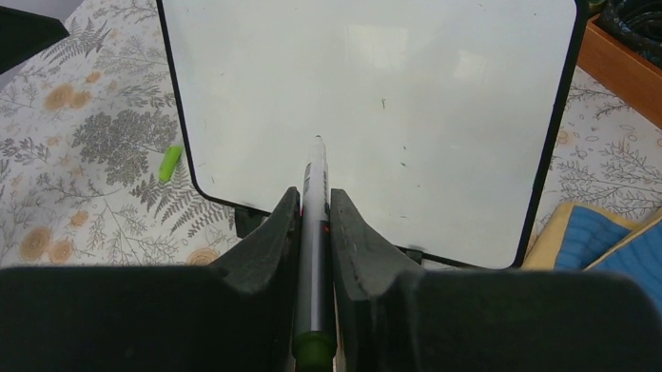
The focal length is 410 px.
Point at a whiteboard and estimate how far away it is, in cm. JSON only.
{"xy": [415, 69], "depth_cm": 26.5}
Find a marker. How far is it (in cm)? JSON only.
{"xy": [314, 315], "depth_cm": 8.5}
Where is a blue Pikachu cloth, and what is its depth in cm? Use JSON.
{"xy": [661, 250], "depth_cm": 29.4}
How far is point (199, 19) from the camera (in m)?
0.318
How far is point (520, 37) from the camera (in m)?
0.232
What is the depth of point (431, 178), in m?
0.295
